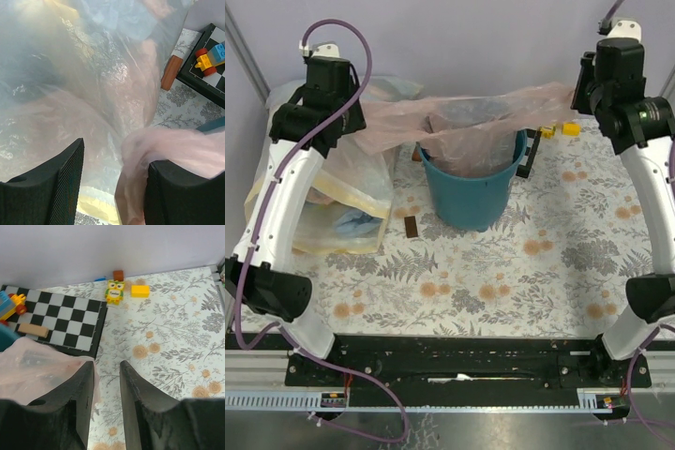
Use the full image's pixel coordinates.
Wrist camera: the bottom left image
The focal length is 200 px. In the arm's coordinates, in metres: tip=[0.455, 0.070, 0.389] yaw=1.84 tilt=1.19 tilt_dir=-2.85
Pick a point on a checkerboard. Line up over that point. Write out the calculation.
Checkerboard: pixel (62, 323)
Spot straight below the gripper: (120, 394)
Error right in the picture ≈ -0.149 m
Error up in the picture ≈ 0.181 m
Picture right, in the arm's axes = (cos(yaw), sin(yaw)) = (cos(1.84), sin(1.84)) = (-0.266, 0.964)
Picture up, in the arm's axes = (-sin(yaw), cos(yaw)) = (-0.964, -0.266)
Move = error right × picture right + error up × picture up = -0.149 × (-0.266, 0.964) + 0.181 × (-0.964, -0.266) = (-0.135, -0.192) m
Target = tip + move = (0.455, 0.070) + (-0.135, -0.192) = (0.320, -0.122) m
Distance to move = √((-0.135)² + (-0.192)²) = 0.235 m
Lined up already (within 0.02 m)? 0.235 ≥ 0.02, so no
